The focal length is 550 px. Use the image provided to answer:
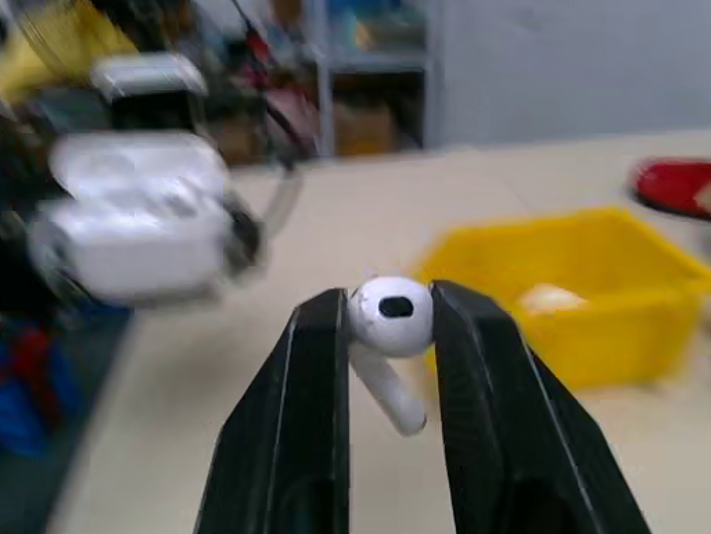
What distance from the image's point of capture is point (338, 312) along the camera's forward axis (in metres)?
0.084

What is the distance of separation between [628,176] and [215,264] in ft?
1.991

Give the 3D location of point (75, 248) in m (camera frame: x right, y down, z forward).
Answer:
(-0.086, -0.005, 0.165)

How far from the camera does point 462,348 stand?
0.076 m

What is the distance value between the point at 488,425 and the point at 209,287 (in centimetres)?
14.0

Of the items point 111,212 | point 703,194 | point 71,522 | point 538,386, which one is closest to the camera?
point 538,386

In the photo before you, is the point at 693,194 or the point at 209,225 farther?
the point at 693,194

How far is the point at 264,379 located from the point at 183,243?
113mm

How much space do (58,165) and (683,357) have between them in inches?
14.37

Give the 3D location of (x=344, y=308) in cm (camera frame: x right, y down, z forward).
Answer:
(-0.2, 0.7, 9.2)

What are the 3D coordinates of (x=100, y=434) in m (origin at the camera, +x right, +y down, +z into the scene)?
(-0.162, 0.107, 0.348)

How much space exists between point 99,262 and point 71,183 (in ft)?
0.085

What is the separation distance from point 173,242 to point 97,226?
0.023 m

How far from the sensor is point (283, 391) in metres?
0.068

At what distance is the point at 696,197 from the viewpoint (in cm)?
55.2

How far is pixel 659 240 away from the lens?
382mm

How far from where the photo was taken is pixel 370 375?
108 mm

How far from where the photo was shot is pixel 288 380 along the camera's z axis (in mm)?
69

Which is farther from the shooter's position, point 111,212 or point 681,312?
point 681,312

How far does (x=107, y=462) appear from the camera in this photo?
33.2cm

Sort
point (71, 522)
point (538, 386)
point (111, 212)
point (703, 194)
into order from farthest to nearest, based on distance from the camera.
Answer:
point (703, 194) > point (71, 522) > point (111, 212) > point (538, 386)

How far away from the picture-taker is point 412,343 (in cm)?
9.5

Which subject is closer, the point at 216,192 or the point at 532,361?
the point at 532,361
